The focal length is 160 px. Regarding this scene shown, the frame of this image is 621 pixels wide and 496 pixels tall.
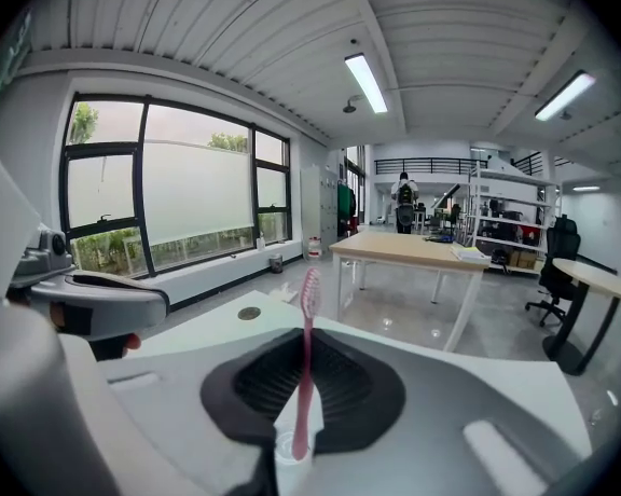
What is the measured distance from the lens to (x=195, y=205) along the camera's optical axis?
1890 mm

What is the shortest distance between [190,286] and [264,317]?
1952 millimetres

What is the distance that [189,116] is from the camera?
1501 millimetres

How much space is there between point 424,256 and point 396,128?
11.229ft

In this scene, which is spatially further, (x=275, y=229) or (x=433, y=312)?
(x=275, y=229)

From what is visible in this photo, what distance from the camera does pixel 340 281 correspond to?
1.198m

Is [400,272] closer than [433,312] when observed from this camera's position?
No

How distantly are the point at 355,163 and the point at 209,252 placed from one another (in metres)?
5.059

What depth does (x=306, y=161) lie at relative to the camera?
3.175 metres

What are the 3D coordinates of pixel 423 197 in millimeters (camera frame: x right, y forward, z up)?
(3567, 4404, 1588)

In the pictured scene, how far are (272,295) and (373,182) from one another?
458.3 centimetres

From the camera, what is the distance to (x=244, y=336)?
11.54 inches

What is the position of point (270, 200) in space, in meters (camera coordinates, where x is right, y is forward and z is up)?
(-0.767, 2.952, 0.912)

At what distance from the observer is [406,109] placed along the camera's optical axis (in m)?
2.067

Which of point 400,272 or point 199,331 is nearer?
point 199,331

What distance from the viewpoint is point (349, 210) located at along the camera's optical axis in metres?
4.274

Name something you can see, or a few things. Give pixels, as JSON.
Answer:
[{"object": "pink toothbrush", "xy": [308, 297]}, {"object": "clear cup", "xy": [281, 450]}]

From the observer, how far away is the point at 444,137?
2.315 m
